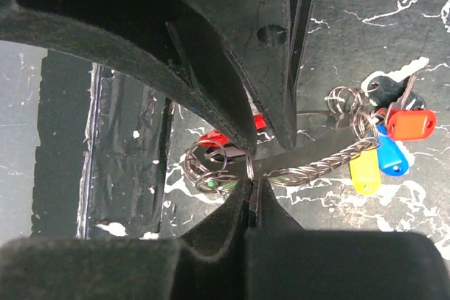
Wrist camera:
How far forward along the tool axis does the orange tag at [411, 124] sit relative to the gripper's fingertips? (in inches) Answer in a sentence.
Looking down the gripper's axis, the fingertips are behind the orange tag at [411, 124] by 3.0 in.
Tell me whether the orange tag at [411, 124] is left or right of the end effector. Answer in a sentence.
To reach the orange tag at [411, 124], the hand has to go right.
